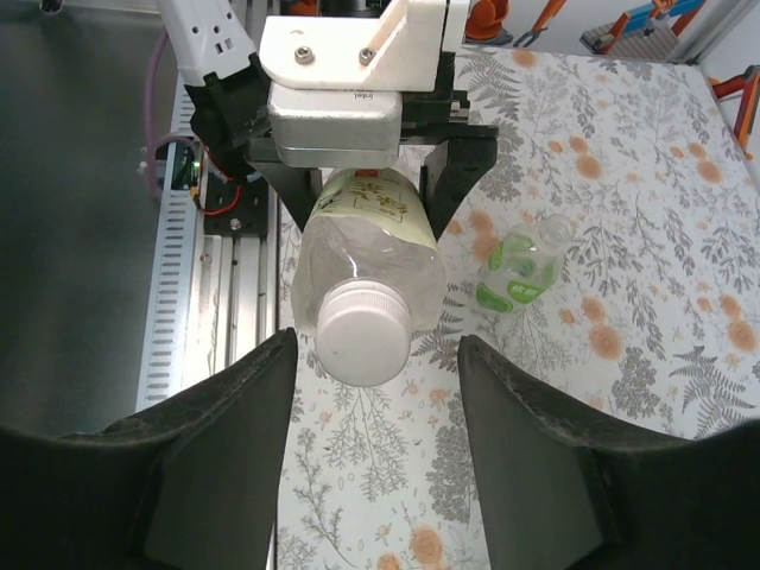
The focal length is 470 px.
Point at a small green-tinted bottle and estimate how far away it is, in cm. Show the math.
Position in the image: (519, 267)
Endpoints: (497, 245), (553, 284)
Apparent size = √((553 − 497)² + (284 − 245)²) = 68 px
Real size ≈ 6.5 cm
Distance from the camera = focal length × real size / apparent size = 470 × 6.5 / 68 = 44.9 cm
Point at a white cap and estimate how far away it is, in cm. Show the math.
Position in the image: (365, 336)
Endpoints: (359, 386), (366, 281)
Apparent size = √((366 − 359)² + (386 − 281)²) = 105 px
Real size ≈ 3.4 cm
Distance from the camera = focal length × real size / apparent size = 470 × 3.4 / 105 = 15.2 cm
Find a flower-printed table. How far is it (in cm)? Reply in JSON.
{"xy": [618, 393], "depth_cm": 52.8}
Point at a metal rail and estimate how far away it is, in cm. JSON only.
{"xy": [220, 309], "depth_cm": 49.5}
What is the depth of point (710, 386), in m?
0.551
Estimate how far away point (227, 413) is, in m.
0.084
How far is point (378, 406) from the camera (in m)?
0.479
